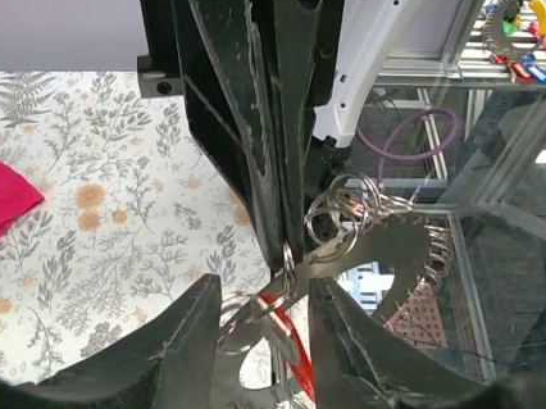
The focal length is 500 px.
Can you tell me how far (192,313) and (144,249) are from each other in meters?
0.542

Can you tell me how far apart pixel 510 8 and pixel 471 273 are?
0.541 m

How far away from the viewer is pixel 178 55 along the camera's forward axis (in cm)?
18.9

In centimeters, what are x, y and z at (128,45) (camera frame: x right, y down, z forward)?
(-23.7, -26.0, 82.5)

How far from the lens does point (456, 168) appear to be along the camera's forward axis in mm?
721

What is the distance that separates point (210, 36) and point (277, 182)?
47 millimetres

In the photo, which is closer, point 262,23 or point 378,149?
point 262,23

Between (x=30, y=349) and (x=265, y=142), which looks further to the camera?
(x=30, y=349)

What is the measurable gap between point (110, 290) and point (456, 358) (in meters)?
0.413

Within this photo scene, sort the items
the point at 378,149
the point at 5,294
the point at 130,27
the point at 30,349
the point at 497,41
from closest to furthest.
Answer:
the point at 30,349 < the point at 5,294 < the point at 378,149 < the point at 130,27 < the point at 497,41

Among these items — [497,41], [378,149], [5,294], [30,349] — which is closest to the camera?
[30,349]

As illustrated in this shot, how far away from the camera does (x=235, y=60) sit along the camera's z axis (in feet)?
0.483

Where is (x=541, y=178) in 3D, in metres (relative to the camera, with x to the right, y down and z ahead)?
(0.387, -0.037, 0.716)

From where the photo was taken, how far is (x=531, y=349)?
22.44 inches

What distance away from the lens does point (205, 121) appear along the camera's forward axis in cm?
19.1

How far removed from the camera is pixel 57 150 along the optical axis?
71.4 centimetres

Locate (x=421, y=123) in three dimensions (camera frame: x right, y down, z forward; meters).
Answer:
(0.227, -0.124, 0.770)

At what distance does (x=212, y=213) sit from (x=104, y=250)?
0.144 m

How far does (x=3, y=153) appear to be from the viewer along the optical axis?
2.327 feet

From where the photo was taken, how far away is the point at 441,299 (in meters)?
0.603

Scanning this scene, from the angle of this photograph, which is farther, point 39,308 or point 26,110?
point 26,110

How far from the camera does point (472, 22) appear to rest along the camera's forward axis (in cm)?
77.7

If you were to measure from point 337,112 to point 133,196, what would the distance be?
0.308 meters
